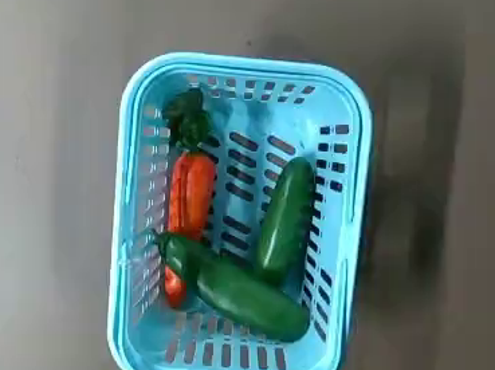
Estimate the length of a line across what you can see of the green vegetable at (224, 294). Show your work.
Actual size ~ 4.7 cm
Edges: (215, 309), (241, 268)
Apparent size = sqrt((241 - 215)**2 + (309 - 268)**2) = 49 px
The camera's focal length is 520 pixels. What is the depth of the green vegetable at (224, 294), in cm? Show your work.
Depth = focal length * actual size / apparent size = 520 * 4.7 / 49 = 49.9 cm
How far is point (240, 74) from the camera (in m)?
0.41
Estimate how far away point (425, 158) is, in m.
0.57
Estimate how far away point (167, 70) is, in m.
0.40
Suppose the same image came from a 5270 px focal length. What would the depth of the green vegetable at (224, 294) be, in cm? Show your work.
Depth = focal length * actual size / apparent size = 5270 * 4.7 / 49 = 505.5 cm
